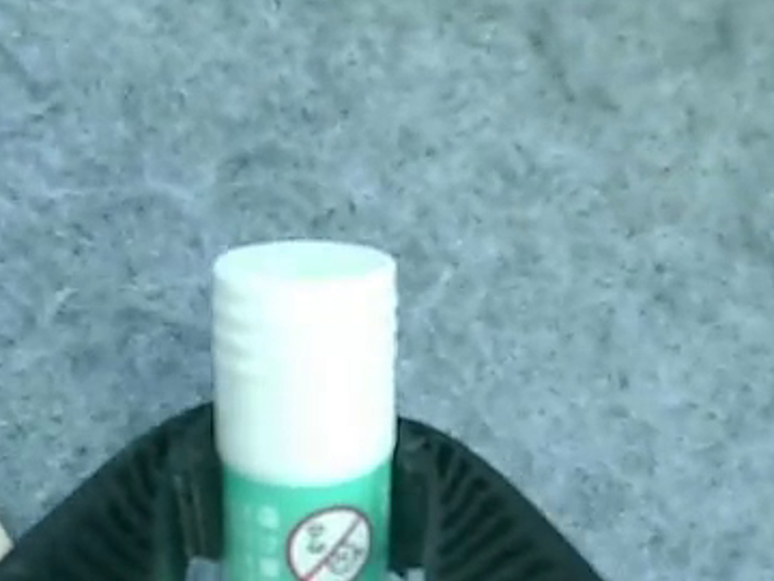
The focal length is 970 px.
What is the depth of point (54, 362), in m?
0.16
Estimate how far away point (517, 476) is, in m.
0.16
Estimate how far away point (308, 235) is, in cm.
15.6
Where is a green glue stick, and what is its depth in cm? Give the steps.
Position in the image: (304, 349)
Opposite edges: (226, 505), (388, 505)
Size in the image = 388 - 226 = 162 px
Actual size ≈ 1.9 cm
Distance from the camera = focal length × actual size / size in the image = 970 × 1.9 / 162 = 11.4 cm
